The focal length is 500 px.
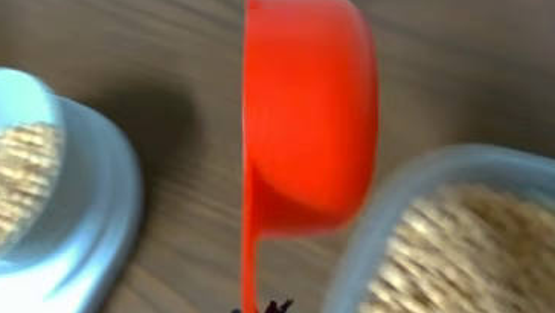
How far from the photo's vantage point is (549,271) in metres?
0.193

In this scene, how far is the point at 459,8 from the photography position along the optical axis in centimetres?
31.7

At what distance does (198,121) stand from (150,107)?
4.1 cm

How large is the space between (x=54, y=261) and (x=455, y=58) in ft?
0.845

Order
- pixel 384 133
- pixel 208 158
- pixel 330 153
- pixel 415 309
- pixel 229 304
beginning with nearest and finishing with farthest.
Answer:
pixel 330 153 → pixel 415 309 → pixel 229 304 → pixel 384 133 → pixel 208 158

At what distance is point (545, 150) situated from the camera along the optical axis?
0.266 m

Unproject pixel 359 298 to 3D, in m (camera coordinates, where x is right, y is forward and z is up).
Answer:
(0.031, 0.190, -0.055)

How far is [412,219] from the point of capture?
20.2cm

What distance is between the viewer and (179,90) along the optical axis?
0.342 meters

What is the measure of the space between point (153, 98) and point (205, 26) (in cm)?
6.5

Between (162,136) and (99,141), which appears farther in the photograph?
(162,136)

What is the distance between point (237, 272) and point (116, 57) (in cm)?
19.6

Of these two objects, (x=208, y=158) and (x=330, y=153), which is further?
(x=208, y=158)

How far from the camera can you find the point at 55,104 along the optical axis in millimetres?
244

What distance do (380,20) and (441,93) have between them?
0.067 metres

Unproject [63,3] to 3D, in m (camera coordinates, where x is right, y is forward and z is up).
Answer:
(-0.182, 0.413, 0.129)

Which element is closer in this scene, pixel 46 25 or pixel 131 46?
pixel 131 46

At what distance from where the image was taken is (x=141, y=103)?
345 mm

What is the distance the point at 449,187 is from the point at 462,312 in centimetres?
4.9

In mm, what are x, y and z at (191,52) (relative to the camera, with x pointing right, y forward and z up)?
(-62, 353, 73)

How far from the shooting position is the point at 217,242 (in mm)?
286

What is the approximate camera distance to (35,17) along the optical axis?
1.362 feet

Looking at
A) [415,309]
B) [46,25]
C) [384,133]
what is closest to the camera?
[415,309]
